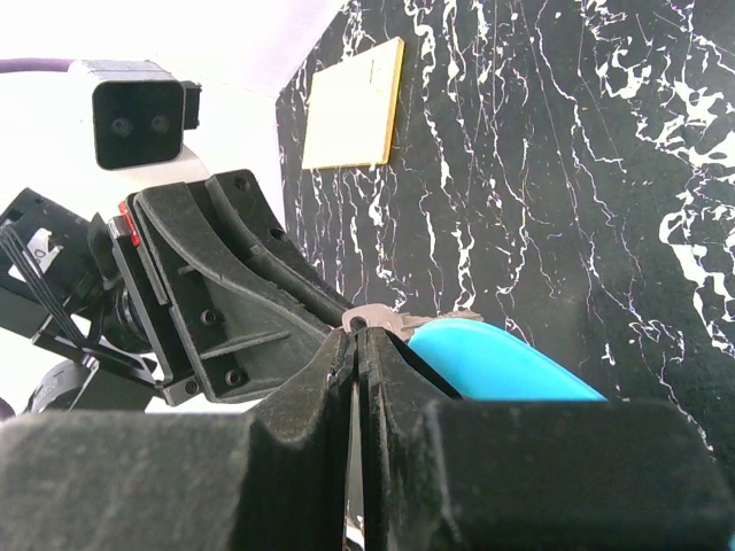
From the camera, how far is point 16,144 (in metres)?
0.625

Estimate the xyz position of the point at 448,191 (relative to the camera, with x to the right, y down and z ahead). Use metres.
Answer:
(0.084, -0.092, 0.471)

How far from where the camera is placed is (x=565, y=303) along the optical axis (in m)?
0.356

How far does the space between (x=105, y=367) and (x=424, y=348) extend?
19.6cm

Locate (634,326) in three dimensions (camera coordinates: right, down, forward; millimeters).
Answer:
(186, 33, 313)

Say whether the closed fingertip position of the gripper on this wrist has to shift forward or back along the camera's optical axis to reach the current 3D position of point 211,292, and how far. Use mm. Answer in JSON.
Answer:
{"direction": "forward", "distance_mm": 53}

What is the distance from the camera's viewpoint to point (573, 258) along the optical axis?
353mm

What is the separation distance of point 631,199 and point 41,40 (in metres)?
0.827

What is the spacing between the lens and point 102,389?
0.820ft

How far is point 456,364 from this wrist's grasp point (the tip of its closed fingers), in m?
0.038

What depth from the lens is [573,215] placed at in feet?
1.164

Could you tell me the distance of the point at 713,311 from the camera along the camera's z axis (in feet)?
0.902

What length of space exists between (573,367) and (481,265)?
12.6 centimetres

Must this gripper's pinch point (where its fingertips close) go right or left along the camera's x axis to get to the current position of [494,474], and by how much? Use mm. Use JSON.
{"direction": "right", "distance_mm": 17}

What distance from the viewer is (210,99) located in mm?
814

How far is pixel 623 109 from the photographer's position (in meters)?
0.327

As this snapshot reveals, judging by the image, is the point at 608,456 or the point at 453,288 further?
the point at 453,288

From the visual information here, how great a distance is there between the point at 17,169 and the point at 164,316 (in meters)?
0.592

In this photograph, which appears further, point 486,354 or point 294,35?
point 294,35

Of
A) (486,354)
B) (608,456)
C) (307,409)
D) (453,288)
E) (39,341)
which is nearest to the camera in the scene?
(608,456)

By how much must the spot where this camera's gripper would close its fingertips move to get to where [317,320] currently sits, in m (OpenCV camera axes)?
(-0.012, -0.001, 0.026)

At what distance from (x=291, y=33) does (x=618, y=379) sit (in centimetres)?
70.2

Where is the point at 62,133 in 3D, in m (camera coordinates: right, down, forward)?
(-0.452, -0.216, 0.660)

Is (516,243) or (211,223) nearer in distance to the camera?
(211,223)

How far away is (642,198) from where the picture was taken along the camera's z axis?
1.026 feet

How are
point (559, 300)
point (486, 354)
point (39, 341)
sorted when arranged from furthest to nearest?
point (559, 300) > point (39, 341) > point (486, 354)

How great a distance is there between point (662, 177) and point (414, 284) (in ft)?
0.865
